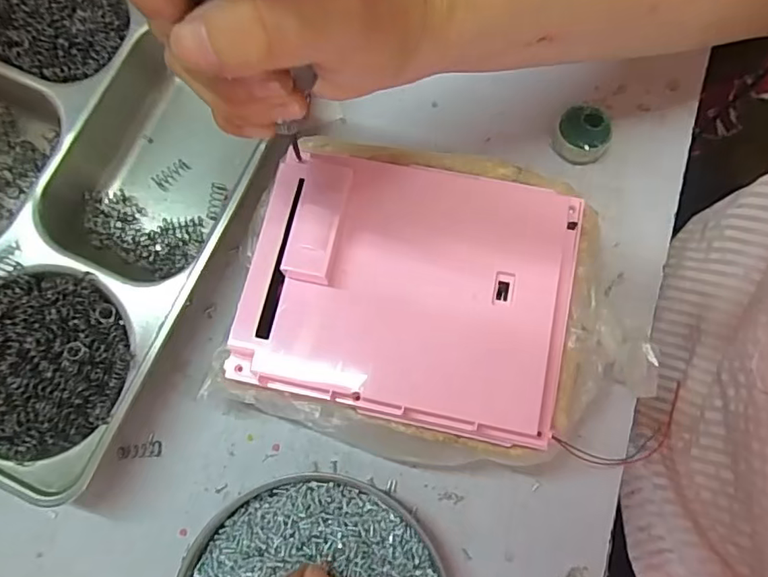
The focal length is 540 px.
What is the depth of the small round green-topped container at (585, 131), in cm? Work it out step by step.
Opposite edges: (553, 135), (611, 135)
Real size ≈ 3.5 cm
Apparent size = 611 - 553 = 58 px
Depth = focal length * real size / apparent size = 540 * 3.5 / 58 = 32.6 cm
